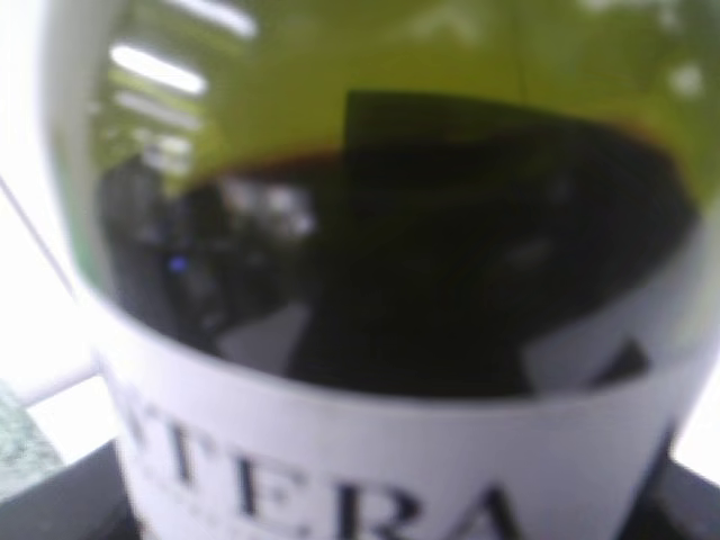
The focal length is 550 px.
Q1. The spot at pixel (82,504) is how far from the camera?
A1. about 0.067 m

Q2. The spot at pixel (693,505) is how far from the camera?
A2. about 0.069 m

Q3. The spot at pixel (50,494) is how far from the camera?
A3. about 0.070 m

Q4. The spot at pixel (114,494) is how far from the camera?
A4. about 0.070 m

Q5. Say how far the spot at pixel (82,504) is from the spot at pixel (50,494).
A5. about 0.006 m

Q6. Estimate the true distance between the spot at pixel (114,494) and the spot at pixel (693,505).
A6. about 0.073 m

